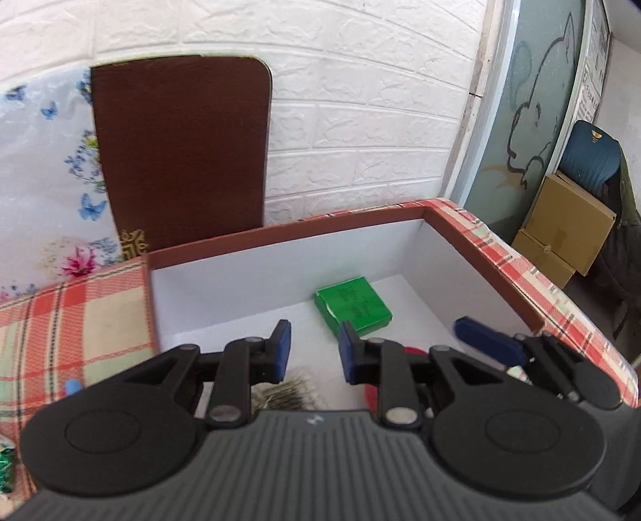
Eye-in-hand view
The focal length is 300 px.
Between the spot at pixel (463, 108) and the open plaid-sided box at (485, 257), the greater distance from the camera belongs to the spot at pixel (463, 108).
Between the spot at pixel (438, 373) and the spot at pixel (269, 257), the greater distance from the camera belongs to the spot at pixel (269, 257).
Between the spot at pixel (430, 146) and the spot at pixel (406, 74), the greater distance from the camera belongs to the spot at pixel (430, 146).
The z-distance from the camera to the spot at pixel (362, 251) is 12.1 inches.
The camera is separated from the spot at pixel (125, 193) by 11.4 inches.
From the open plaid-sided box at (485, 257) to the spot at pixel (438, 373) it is 8.6 inches.
